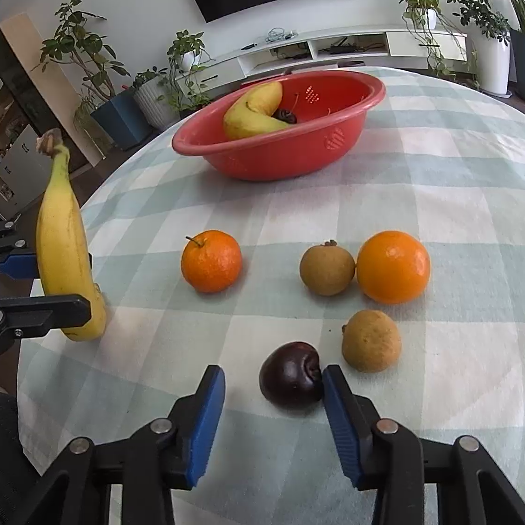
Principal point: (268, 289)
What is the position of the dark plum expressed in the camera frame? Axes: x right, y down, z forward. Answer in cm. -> (0.9, 3.2, 11.0)
